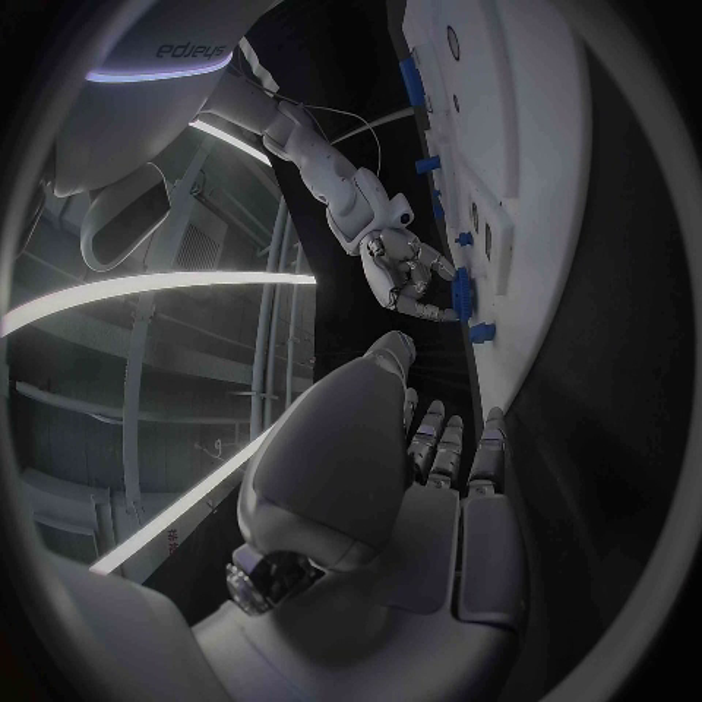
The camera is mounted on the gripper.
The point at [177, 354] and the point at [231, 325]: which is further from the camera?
The point at [231, 325] is farther.
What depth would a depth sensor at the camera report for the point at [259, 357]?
Roughly 210 cm.
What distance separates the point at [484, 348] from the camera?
It's 18 cm away.
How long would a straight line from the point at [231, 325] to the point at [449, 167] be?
roughly 255 cm
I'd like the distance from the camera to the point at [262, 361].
213 cm or so.
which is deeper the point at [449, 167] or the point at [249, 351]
The point at [249, 351], it's more distant.
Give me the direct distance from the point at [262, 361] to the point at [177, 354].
Around 92 cm.
